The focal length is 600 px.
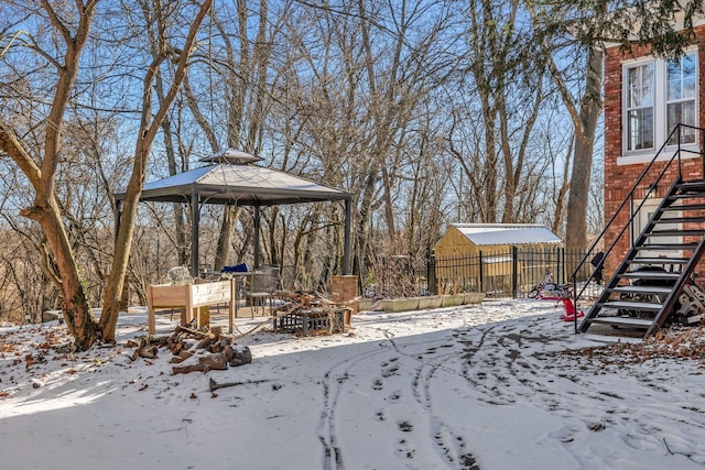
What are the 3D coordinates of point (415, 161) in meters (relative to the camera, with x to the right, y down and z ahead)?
(1.96, -2.28, 18.62)

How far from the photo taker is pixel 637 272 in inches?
366

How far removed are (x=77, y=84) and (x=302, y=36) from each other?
5817 millimetres

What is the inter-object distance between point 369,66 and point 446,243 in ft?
19.2

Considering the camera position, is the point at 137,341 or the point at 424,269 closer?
the point at 137,341

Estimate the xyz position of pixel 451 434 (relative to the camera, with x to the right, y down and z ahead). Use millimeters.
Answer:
(725, 1466, 4426)

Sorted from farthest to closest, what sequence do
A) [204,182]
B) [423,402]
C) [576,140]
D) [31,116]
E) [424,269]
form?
[576,140] → [424,269] → [204,182] → [31,116] → [423,402]

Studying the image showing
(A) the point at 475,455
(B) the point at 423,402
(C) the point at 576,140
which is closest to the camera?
(A) the point at 475,455

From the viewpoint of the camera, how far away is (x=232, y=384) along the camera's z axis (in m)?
6.05

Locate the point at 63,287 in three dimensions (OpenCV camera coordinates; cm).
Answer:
(-388, 71, 808)

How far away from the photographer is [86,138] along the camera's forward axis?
45.1 feet

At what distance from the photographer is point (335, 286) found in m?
10.7

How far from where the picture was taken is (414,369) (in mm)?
6684

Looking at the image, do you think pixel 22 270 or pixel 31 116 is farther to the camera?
pixel 22 270

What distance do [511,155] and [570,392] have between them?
2031 centimetres

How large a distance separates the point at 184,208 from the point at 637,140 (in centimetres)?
1277

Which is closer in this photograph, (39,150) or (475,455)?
(475,455)

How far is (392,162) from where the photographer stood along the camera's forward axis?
18.9 meters

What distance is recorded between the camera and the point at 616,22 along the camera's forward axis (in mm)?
8602

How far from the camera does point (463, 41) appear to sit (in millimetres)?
11438

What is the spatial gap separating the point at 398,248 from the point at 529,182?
15599mm

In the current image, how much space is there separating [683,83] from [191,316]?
10.4m

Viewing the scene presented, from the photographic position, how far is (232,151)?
11000 millimetres
